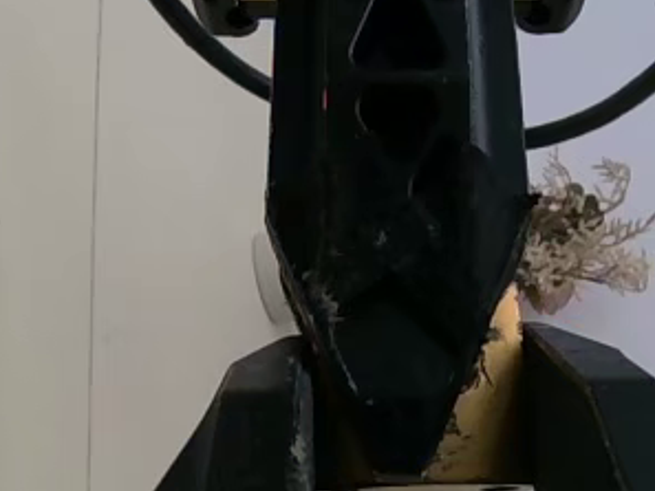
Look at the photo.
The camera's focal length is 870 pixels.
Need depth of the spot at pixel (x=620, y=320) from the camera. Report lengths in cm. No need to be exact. 71 cm
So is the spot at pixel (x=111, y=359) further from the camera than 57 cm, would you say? nope
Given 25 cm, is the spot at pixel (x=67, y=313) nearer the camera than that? nope
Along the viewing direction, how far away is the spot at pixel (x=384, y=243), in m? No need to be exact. 0.09 m
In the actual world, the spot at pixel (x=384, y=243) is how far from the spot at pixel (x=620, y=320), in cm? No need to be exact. 67 cm
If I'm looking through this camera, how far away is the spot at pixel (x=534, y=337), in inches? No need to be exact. 4 in
